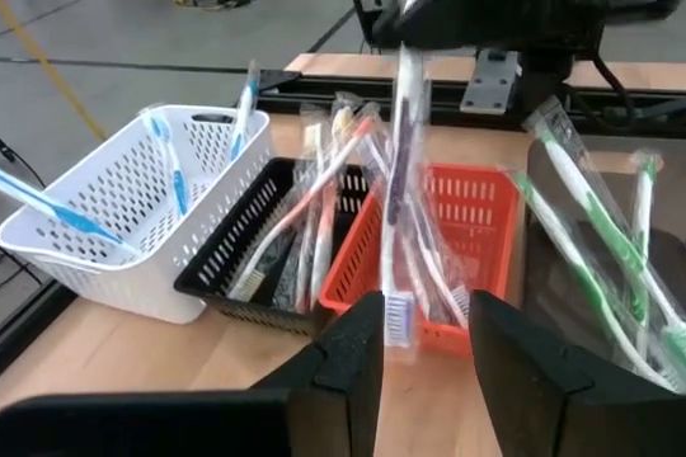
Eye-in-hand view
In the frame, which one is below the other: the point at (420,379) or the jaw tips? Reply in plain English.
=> The point at (420,379) appears below the jaw tips in the frame.
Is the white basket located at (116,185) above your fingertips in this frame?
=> Yes.
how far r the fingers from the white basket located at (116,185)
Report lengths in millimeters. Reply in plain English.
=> From the end effector fingertips to the white basket located at (116,185) it is 382 mm.
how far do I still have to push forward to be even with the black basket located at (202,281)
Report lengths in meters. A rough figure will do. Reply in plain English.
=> Depth-wise, along the approach, the black basket located at (202,281) lies in front of the fingers by 0.18 m.
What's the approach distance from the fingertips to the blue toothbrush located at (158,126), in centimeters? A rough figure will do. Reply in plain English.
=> Depth-wise, along the approach, the blue toothbrush located at (158,126) lies in front of the fingers by 31 cm.
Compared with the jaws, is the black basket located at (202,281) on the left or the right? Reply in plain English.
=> The side of the gripper that the black basket located at (202,281) is on is the left.
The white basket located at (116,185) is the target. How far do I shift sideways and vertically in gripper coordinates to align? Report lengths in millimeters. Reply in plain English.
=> The sideways and vertical offset from the gripper's axis to the white basket located at (116,185) is 263 mm left and 34 mm down.
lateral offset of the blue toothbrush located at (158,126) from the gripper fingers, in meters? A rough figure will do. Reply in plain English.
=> In the left-right direction, the blue toothbrush located at (158,126) is displaced from the claw by 0.23 m left.
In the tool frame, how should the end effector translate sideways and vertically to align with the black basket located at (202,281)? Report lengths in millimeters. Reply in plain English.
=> Aligning the claw with the black basket located at (202,281) in the gripper's own frame takes 146 mm left and 82 mm down.
